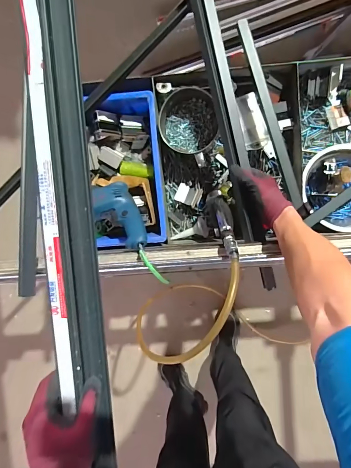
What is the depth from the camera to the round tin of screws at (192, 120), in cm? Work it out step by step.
Opposite edges: (188, 87), (188, 154)
True size across the line of sight ~ 16.3 cm
Size in the image = 154 - 87 = 67 px
Focal length ~ 300 px
Depth = focal length * true size / size in the image = 300 * 16.3 / 67 = 73.0 cm
